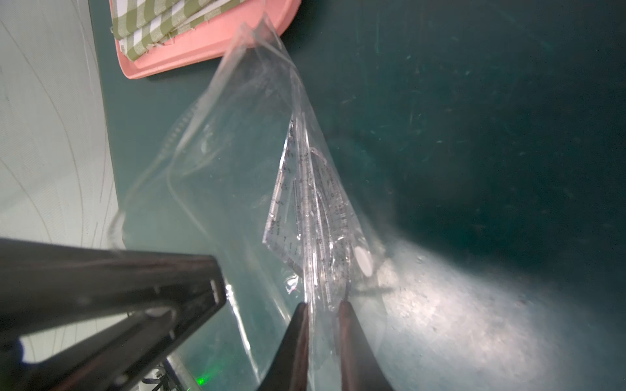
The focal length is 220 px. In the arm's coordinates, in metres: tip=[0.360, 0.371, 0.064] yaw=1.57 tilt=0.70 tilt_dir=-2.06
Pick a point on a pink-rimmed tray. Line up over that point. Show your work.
Pink-rimmed tray: pixel (203, 47)
Where the gripper would land: (367, 271)
Gap right in the image ≈ -0.156 m
Gap up in the image ≈ 0.151 m
Image right, in the arm's axes = (cos(yaw), sin(yaw)) = (cos(1.57), sin(1.57)) = (0.001, 1.000)
Image up, in the arm's axes = (-sin(yaw), cos(yaw)) = (-1.000, 0.001)
Move = gap right · image right + gap up · image up = -0.156 · (0.001, 1.000) + 0.151 · (-1.000, 0.001) = (-0.151, -0.156) m
Target = tip + move = (0.360, 0.371) + (-0.151, -0.156) = (0.209, 0.215) m
Length of the move = √((-0.151)² + (-0.156)²) = 0.217 m
Lined up to begin with (within 0.02 m)? 0.217 ≥ 0.02, so no
